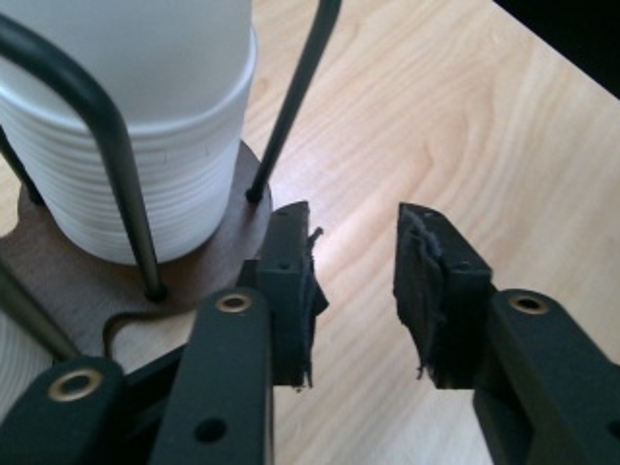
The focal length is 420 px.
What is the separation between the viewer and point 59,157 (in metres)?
0.112

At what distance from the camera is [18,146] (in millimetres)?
121

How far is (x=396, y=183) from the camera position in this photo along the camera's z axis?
247 millimetres

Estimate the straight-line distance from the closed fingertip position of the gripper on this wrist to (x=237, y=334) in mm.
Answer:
52

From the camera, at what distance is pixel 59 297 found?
0.160 meters

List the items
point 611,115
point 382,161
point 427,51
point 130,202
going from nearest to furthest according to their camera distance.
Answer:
point 130,202 < point 382,161 < point 427,51 < point 611,115

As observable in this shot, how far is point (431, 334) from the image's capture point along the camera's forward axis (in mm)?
85

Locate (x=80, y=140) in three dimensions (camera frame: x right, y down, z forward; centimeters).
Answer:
(-5.7, -2.3, 10.4)

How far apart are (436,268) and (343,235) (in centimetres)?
13.7

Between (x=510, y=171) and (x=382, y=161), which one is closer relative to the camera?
(x=382, y=161)

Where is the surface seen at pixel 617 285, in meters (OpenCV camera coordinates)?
(0.191, 0.033, 0.258)

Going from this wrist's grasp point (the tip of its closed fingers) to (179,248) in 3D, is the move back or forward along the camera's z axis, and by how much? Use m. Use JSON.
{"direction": "forward", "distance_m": 0.060}

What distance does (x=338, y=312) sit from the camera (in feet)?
0.658

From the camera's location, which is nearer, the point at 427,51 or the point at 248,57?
the point at 248,57

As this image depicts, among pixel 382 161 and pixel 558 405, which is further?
pixel 382 161

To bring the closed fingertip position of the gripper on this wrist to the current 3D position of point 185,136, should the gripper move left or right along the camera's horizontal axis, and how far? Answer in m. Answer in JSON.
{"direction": "left", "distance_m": 0.044}

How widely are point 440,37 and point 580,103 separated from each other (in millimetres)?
127

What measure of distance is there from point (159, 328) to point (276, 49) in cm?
19.0

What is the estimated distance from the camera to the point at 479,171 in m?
0.270

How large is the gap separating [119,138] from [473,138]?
25.3cm

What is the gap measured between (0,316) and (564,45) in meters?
0.512

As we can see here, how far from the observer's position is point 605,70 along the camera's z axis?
0.418 metres

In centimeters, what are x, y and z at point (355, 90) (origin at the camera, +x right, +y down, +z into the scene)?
(3.0, -9.3, 27.4)

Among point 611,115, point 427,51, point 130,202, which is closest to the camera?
point 130,202

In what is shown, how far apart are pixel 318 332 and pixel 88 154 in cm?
12.4

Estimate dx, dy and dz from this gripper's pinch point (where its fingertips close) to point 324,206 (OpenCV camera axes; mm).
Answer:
(-3, -16, 114)

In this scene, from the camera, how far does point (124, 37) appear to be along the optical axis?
8.5cm
